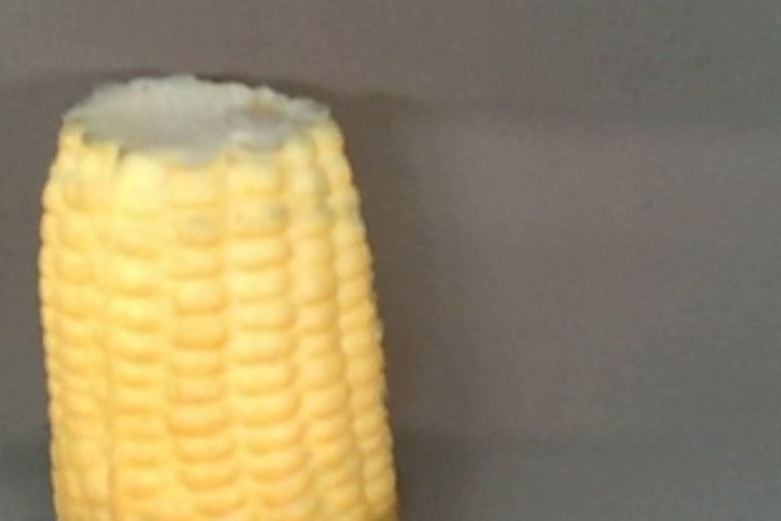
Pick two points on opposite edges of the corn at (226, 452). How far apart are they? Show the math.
Physical size ≈ 4.3 cm
Opposite edges: (54, 464), (390, 442)
Size in pixels = √((390 − 54)² + (464 − 442)²) = 337 px
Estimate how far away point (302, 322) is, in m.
0.114
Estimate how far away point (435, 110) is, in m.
0.137
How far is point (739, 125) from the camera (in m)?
0.137
